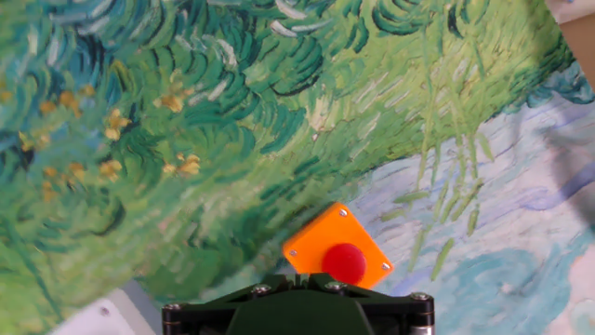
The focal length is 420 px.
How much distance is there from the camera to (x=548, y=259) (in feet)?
1.525

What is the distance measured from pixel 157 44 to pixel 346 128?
0.216m

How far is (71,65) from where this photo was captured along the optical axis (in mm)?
430

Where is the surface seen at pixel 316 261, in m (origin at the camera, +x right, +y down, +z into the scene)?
(0.014, 0.081, 0.387)

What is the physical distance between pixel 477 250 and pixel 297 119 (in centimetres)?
24.2

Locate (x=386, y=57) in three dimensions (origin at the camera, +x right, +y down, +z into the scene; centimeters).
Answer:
(9.2, -12.5, 45.4)

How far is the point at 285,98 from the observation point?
1.466 feet

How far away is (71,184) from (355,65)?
1.052 feet

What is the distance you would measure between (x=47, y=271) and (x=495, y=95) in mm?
507

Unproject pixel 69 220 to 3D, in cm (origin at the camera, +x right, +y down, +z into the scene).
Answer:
(-23.7, 4.8, 43.1)

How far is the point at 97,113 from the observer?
43.3 centimetres

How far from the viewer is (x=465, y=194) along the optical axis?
1.509 feet

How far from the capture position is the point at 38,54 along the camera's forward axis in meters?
0.427

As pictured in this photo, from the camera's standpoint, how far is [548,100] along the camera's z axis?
464 mm

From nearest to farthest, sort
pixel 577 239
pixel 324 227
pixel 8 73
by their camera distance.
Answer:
pixel 324 227 → pixel 8 73 → pixel 577 239

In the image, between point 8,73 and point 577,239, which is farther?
point 577,239

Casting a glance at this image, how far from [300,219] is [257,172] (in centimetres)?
6.8

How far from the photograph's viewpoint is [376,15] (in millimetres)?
453

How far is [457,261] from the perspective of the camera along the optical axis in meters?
0.459

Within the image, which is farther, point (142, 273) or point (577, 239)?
point (577, 239)

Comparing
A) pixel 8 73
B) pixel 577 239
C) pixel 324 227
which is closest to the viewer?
pixel 324 227

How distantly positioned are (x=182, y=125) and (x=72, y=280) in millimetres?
195

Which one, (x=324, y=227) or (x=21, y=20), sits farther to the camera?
(x=21, y=20)
